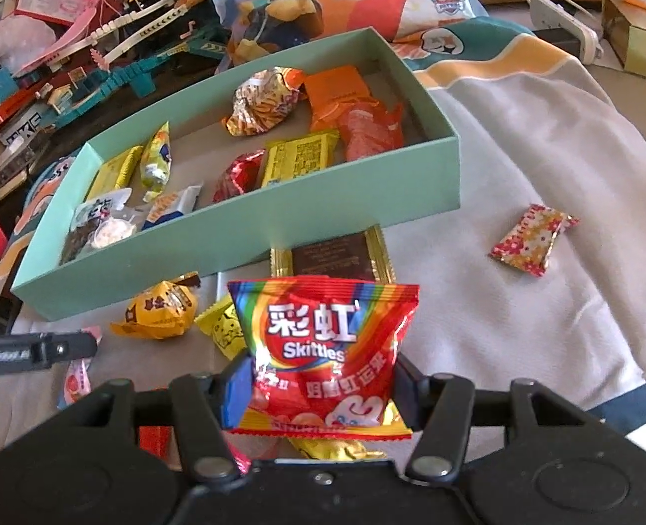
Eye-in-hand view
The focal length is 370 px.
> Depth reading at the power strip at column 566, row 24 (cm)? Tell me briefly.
Around 35.0 centimeters.
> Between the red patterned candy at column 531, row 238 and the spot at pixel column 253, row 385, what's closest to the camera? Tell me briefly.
Should be the spot at pixel column 253, row 385.
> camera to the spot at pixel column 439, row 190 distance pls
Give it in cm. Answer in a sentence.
I'd estimate 22.1 centimeters.
